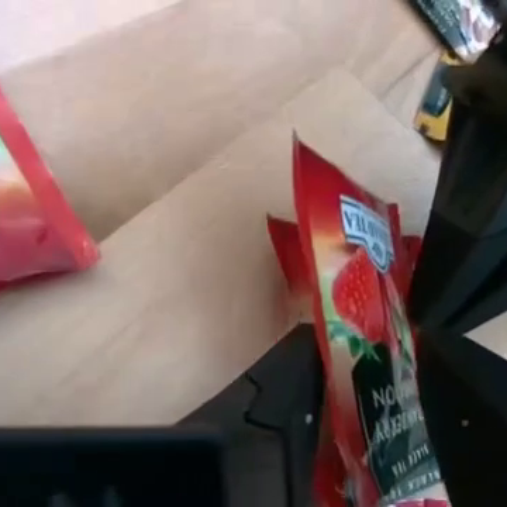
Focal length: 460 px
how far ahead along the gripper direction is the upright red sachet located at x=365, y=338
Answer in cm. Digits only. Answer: 0.7
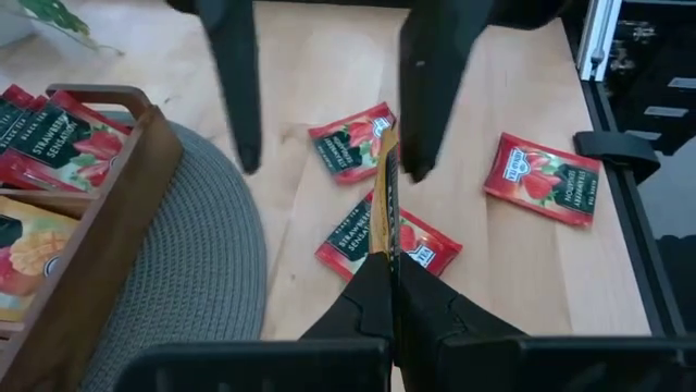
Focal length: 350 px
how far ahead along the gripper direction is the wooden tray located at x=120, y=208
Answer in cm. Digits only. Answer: 11.4
